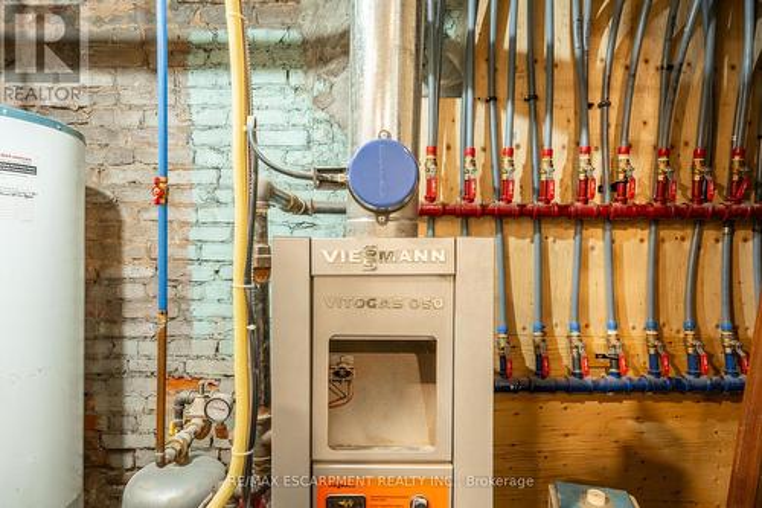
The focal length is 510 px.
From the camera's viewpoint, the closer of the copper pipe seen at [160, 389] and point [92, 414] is the copper pipe seen at [160, 389].
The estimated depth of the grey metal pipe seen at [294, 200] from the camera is 4 ft.
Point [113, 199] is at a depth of 5 ft.
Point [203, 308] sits 5 ft from the camera.
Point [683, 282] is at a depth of 5 ft.
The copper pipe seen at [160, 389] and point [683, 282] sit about 5 ft from each other.
